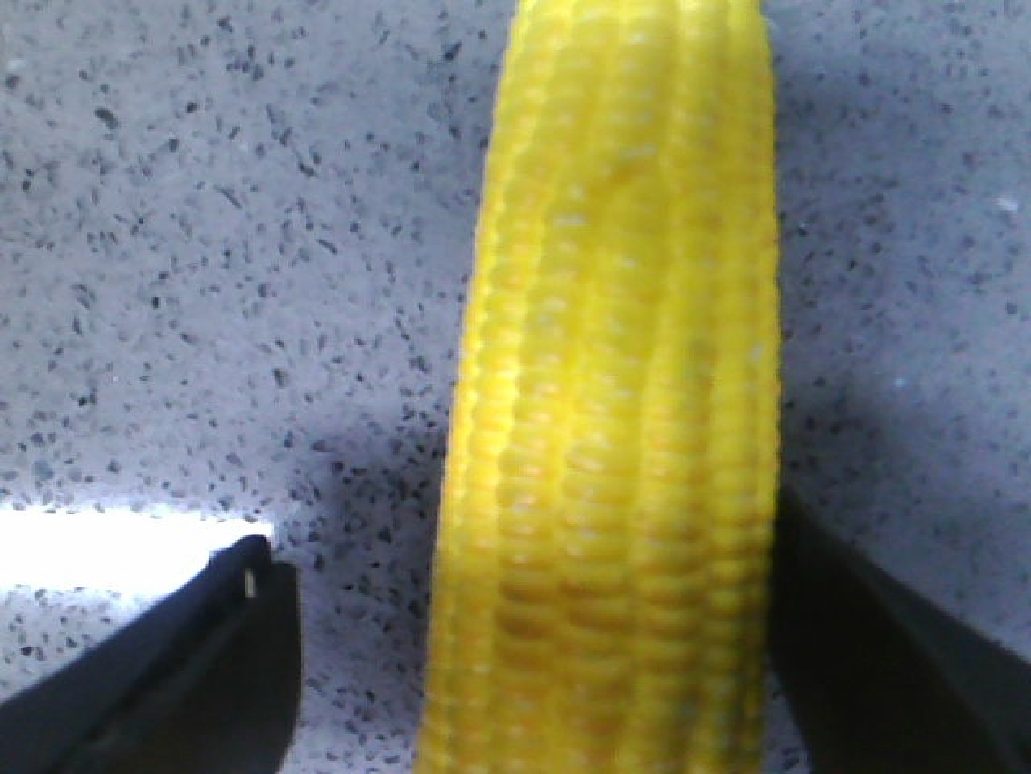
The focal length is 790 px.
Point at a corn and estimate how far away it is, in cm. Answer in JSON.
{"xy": [600, 608], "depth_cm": 9.8}
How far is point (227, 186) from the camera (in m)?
0.14
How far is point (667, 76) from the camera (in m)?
0.11
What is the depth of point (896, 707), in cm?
8.2
